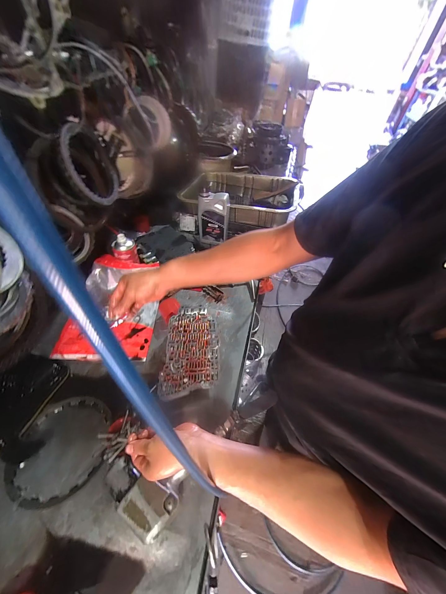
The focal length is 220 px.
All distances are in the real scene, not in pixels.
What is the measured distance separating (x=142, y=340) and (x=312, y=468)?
19.41 inches

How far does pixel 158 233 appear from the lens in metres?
0.847

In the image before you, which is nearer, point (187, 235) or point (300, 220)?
point (300, 220)

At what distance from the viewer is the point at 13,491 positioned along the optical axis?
0.410 m

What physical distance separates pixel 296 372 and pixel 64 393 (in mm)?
549

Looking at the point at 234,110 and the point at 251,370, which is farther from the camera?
the point at 234,110

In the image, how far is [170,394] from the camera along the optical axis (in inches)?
18.93

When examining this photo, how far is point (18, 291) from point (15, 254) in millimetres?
67

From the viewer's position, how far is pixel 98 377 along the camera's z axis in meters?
0.565

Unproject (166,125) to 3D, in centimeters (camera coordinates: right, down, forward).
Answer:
(-17.0, -51.6, 65.1)

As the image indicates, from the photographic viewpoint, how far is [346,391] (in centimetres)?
24.5

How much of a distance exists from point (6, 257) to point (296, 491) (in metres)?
0.539

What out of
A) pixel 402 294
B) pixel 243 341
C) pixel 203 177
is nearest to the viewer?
pixel 402 294

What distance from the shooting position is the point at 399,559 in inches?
8.03

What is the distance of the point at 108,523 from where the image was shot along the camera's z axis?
39.0cm

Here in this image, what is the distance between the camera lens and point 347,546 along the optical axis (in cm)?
24.2

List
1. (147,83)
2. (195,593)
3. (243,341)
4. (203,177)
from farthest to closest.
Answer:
(203,177), (147,83), (243,341), (195,593)

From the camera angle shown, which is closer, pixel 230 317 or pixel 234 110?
pixel 230 317

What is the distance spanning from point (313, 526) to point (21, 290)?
0.508m

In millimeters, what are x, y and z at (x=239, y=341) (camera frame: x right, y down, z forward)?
(49, 129, 624)

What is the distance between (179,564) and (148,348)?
0.413 metres

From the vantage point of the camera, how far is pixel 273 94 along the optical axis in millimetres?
2082

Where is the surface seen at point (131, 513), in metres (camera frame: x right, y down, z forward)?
(-0.147, 0.351, 0.350)
